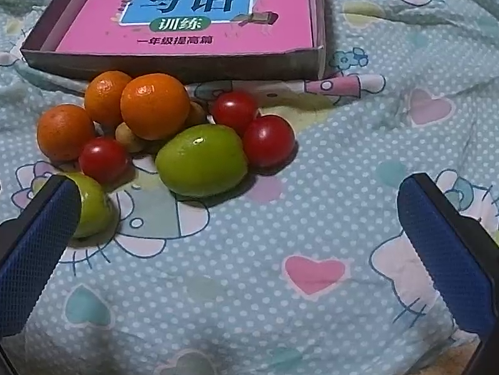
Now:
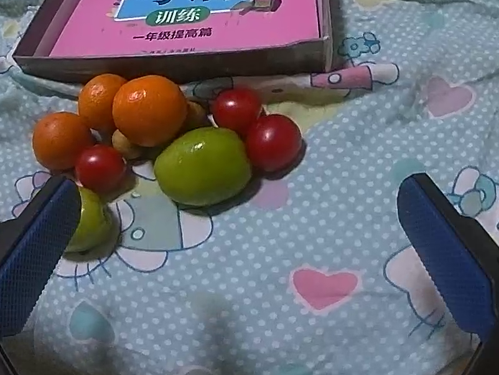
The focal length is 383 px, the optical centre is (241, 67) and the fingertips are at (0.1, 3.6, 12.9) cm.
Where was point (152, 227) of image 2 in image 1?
[151, 217]
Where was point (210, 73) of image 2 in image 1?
[211, 76]
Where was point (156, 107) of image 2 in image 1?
[163, 102]
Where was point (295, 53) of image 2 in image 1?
[291, 60]
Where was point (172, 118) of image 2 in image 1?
[177, 113]
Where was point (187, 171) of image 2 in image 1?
[189, 163]
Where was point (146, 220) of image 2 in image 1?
[145, 210]
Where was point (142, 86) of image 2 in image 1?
[151, 82]
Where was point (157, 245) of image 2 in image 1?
[155, 233]
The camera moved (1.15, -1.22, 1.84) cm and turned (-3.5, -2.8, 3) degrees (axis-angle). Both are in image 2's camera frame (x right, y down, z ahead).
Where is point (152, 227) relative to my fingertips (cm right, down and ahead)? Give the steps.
In image 1: (151, 217)
Lens distortion: large, but it mostly cancels out here
With the camera's turn undone = (151, 217) rotated by (3.5, 2.8, -3) degrees = (179, 193)
Shift in y = 193 - 227 = -34 px
Pixels from centre = 193 - 67 = 126 px
Depth = (focal length · move down - pixels from centre · move ahead) / shift = (383 · (-1.22) - 126 · 1.84) / (-34) = (-467.26 - 231.84) / (-34) = -699.1 / (-34) = 20.6 cm
Right of the camera ≈ -5.2 cm
Down from the camera ≈ 9.4 cm
Offset = (right, down, depth) - fingertips = (-5.2, 9.4, 20.6) - (0.1, 3.6, 12.9) = (-5.3, 5.8, 7.7) cm
If I closed now, would that point be between the fingertips? no
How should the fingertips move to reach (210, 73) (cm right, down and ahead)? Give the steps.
In image 1: (211, 76)
Lens distortion: small
With the camera's turn undone = (211, 76) rotated by (3.5, 2.8, -3) degrees = (230, 54)
Shift in x = 230 - 210 = 20 px
Pixels from centre = 230 - 241 = -11 px
Depth = (focal length · move right - pixels from centre · move ahead) / shift = (383 · 1.15 - (-11) · 1.84) / 20 = (440.45 - (-20.24)) / 20 = 460.69 / 20 = 23.0 cm
Right of the camera = (x - centre x) · depth / focal length = (210 - 241) · 23.0 / 383 = -1.9 cm
Down from the camera = (y - centre y) · depth / focal length = (73 - 67) · 23.0 / 383 = 0.4 cm
Offset = (right, down, depth) - fingertips = (-1.9, 0.4, 23.0) - (0.1, 3.6, 12.9) = (-2.0, -3.2, 10.1) cm
If I closed now, would that point be between the fingertips? no
